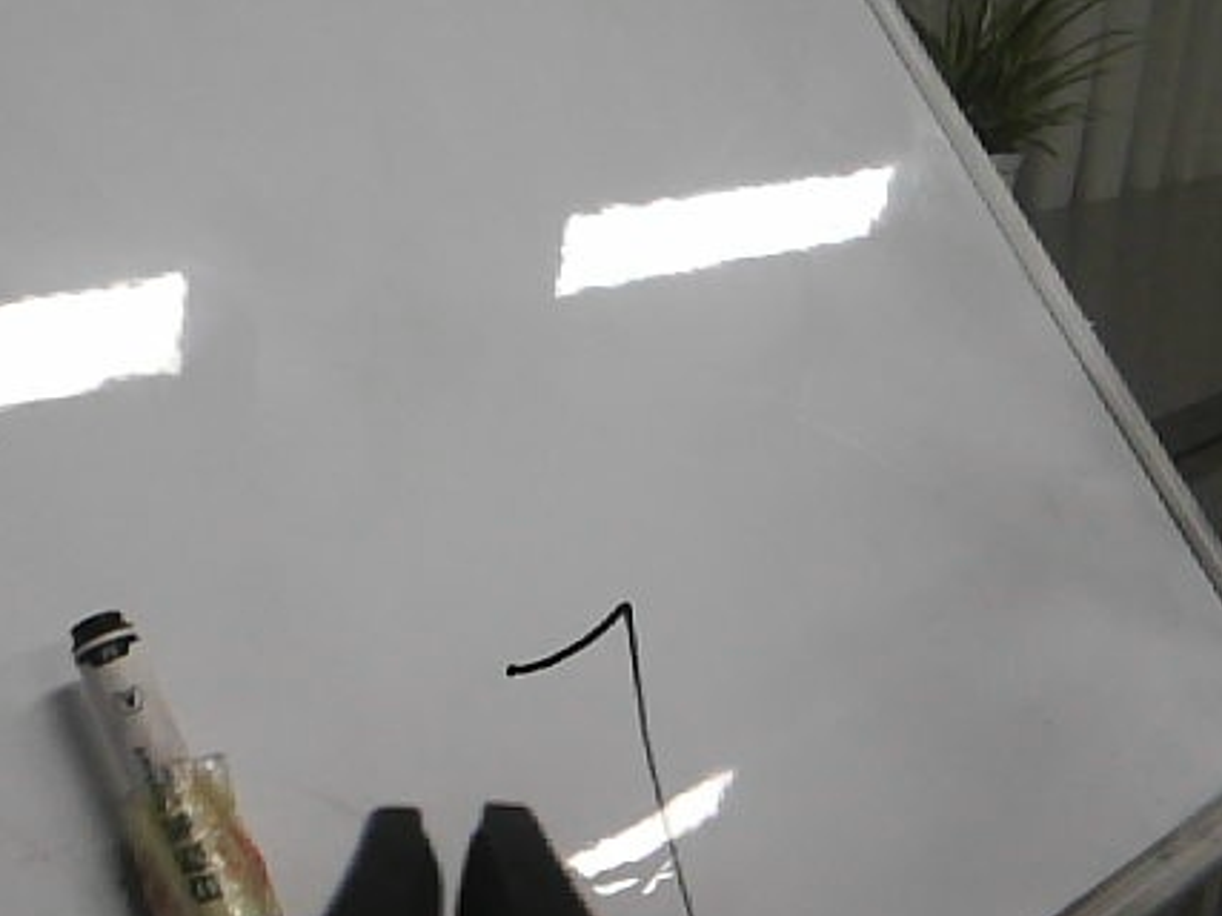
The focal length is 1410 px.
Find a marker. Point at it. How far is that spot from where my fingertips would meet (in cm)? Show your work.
Where the fingertips would meet: at (443, 908), depth ≈ 11.6 cm
Marker: at (207, 891), depth ≈ 31.6 cm
Forward = object depth - fingertip depth = 31.6 - 11.6 = 20.0 cm
Right of the fingertips ≈ -5.3 cm
Down from the fingertips ≈ 5.3 cm
Straight-line distance = √(forward² + right² + down²) = √(20.0² + (-5.3)² + 5.3²) = 21.4 cm
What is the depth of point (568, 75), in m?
0.536
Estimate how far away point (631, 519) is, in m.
0.464
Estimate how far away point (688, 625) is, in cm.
45.8
